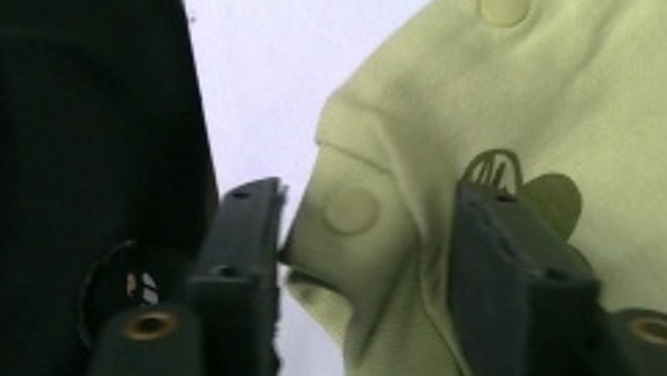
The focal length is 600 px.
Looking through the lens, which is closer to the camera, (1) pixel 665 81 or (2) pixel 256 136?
(1) pixel 665 81

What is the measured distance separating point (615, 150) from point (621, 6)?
23 mm

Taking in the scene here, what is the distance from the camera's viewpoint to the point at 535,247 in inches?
3.02

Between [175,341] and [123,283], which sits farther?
[123,283]

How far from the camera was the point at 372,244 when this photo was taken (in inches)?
3.70

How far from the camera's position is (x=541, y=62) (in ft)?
0.315

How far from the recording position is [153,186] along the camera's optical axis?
0.206 m

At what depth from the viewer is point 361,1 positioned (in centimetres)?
14.5

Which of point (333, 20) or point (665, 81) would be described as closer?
point (665, 81)

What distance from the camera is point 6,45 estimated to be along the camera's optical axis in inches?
7.93

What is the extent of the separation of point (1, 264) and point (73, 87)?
0.064 metres

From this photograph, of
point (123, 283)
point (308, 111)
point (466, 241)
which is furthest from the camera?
point (123, 283)

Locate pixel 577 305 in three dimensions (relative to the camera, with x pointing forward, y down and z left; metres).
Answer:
(0.069, 0.013, -0.027)

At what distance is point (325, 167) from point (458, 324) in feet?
0.107

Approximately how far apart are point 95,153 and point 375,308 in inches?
5.58

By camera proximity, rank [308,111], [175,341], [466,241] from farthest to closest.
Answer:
[308,111] → [466,241] → [175,341]

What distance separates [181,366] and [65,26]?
0.192 m

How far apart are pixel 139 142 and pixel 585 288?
0.560ft

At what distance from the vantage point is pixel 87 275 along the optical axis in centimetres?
19.3

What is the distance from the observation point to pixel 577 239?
0.295 feet

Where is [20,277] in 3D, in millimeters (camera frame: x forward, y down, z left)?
(193, 30, 103)

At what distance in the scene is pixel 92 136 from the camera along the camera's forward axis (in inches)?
7.97

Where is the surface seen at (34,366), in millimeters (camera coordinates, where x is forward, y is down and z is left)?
(186, 57, 95)
